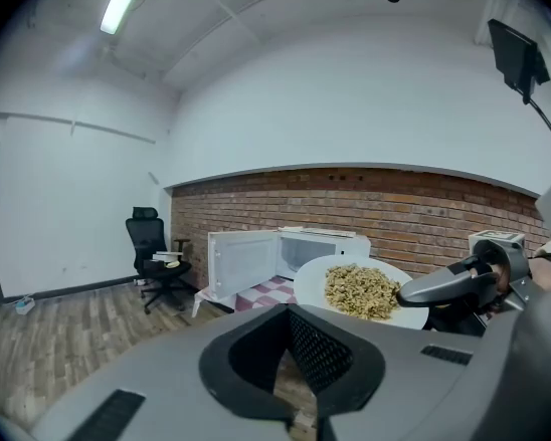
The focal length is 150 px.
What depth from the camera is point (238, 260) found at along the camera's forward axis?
1.901 ft

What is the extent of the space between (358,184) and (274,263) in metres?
0.73

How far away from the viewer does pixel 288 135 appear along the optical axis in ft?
3.32

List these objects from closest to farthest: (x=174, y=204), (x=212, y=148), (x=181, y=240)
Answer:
(x=212, y=148) < (x=181, y=240) < (x=174, y=204)

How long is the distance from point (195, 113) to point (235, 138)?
1110mm

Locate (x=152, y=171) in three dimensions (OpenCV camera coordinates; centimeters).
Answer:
(-193.6, -79.0, 200.4)

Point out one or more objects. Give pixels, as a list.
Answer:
- plate [310, 277]

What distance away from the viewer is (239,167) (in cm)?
124.4

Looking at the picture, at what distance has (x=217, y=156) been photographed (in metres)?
1.40

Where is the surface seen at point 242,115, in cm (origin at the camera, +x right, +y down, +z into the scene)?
(-31.1, -98.0, 125.4)

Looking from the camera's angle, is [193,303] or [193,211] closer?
[193,303]

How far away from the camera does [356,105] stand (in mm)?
762

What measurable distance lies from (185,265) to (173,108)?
2.63m

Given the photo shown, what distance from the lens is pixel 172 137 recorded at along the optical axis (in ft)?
6.78

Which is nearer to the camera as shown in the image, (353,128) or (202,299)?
(202,299)

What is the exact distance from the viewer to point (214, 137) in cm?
145.1

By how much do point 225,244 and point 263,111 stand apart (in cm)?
117.6

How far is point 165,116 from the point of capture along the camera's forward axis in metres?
2.00
